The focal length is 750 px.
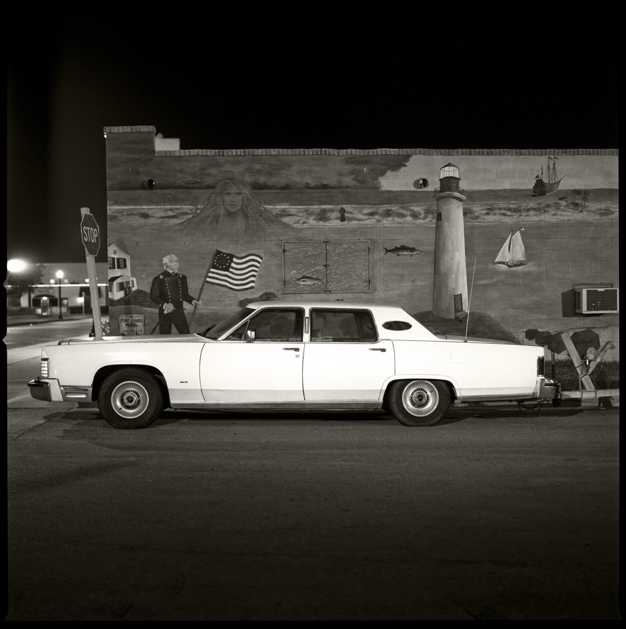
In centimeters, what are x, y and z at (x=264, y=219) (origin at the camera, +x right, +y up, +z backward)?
(-90, 175, -1383)

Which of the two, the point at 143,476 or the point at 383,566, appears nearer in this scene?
the point at 383,566

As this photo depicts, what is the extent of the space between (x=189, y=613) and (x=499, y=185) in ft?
38.4

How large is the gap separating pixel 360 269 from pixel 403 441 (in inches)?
238

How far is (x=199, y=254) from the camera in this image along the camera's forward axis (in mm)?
13789

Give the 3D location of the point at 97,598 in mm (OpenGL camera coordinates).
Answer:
(-1108, -1461, -3873)

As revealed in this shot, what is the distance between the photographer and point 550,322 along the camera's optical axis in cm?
1395

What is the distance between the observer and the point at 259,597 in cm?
390

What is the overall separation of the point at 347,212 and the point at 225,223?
225 centimetres

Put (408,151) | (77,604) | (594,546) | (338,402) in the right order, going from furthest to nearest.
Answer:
1. (408,151)
2. (338,402)
3. (594,546)
4. (77,604)

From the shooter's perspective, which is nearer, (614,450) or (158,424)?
(614,450)

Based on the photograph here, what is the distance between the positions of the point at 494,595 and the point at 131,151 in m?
11.8

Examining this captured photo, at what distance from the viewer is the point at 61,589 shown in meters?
4.00

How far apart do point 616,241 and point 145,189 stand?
8.79 m

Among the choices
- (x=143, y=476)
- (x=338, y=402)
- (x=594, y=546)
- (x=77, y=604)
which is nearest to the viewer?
(x=77, y=604)

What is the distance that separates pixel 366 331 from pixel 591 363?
591cm

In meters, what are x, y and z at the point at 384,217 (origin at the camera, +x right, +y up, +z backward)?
(1.31, 1.78, -13.86)

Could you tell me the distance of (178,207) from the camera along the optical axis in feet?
45.4

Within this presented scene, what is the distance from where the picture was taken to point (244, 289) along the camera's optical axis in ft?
45.3

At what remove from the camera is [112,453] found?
762cm

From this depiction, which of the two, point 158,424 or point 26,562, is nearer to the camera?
point 26,562

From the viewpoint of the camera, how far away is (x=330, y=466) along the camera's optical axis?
698cm

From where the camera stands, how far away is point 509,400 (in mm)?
9430
